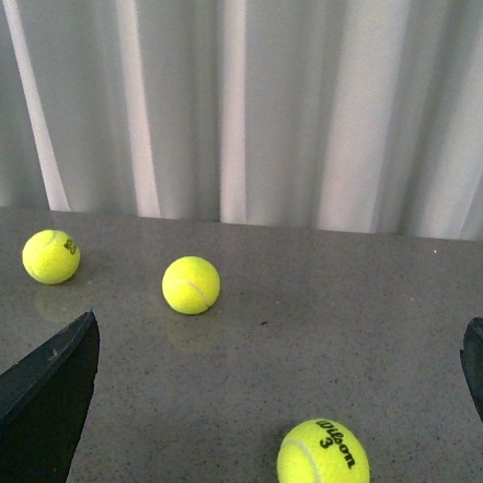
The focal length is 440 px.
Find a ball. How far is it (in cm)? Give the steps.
Position in the image: (321, 455)
Opposite edges: (279, 452), (365, 452)
Apparent size = 365 - 279 = 86 px
Real size ~ 6.2 cm
Distance from the camera = focal length * real size / apparent size = 440 * 6.2 / 86 = 31.7 cm
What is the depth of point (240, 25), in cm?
55.4
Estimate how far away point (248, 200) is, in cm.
68.4
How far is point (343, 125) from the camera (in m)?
0.620
